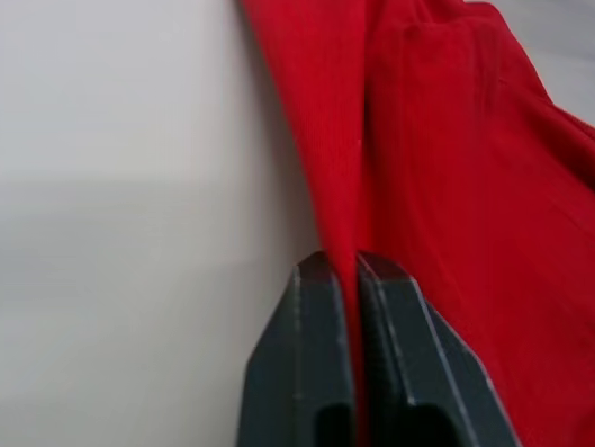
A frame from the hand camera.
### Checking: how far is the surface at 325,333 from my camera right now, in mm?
It's roughly 64 mm from the lens.

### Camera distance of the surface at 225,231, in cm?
Close to 11.6 cm.

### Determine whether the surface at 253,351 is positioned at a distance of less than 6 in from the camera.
yes

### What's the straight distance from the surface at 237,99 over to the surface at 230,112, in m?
About 0.006 m.

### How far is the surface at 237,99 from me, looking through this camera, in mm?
144 mm or so.

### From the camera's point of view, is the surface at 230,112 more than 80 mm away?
yes

